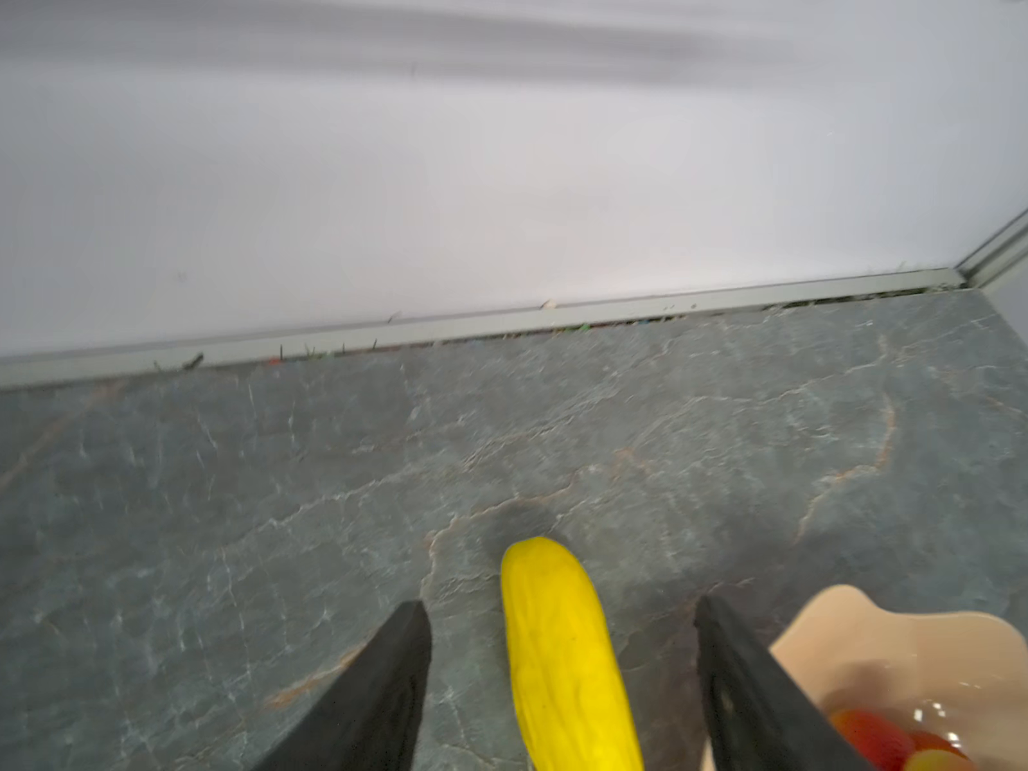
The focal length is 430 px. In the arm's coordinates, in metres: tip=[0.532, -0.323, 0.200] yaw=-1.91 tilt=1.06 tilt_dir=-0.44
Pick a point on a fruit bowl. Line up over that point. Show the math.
Fruit bowl: at (939, 670)
Spot straight below the gripper: (490, 665)
Error right in the picture: about 0.247 m
Error up in the picture: about -0.005 m
Picture right, in the arm's axes = (cos(yaw), sin(yaw)) = (cos(-1.91), sin(-1.91)) = (-0.333, -0.943)
Picture up, in the arm's axes = (-sin(yaw), cos(yaw)) = (0.943, -0.333)
Move = error right * picture right + error up * picture up = 0.247 * (-0.333, -0.943) + (-0.005) * (0.943, -0.333) = (-0.087, -0.231) m
Target = tip + move = (0.532, -0.323) + (-0.087, -0.231) = (0.445, -0.554) m
Distance to move = sqrt((-0.087)^2 + (-0.231)^2) = 0.247 m
Lined up already (within 0.02 m)? 0.247 >= 0.02, so no
